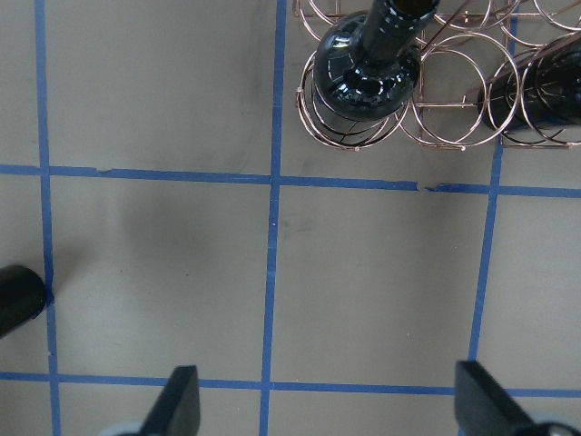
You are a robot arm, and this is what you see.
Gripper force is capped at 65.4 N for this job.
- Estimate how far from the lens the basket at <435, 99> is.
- 0.437 m
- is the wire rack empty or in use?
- In use, holding dark bottles
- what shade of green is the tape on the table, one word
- Blue
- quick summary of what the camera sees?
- A grey surface marked with a grid of blue tape, with a copper-coloured wire rack holding dark bottles at the top right and a black rounded object at the left edge.
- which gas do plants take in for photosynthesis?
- Carbon dioxide
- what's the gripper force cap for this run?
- The gripper force is capped at 65.4 N.
